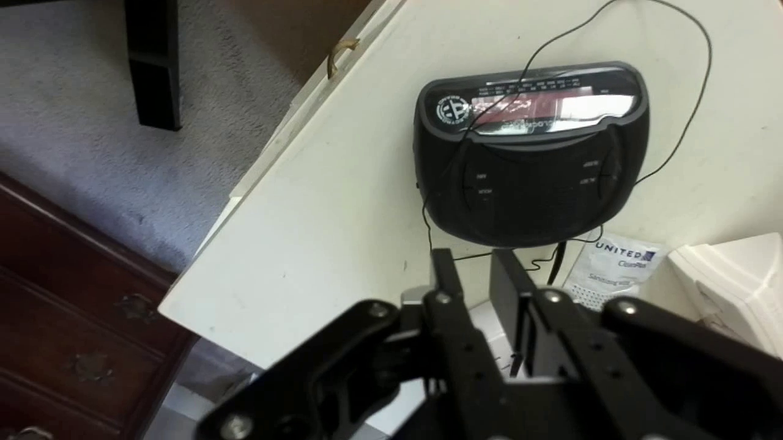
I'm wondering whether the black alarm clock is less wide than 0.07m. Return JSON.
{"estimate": false}
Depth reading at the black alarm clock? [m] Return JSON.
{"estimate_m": 0.253}
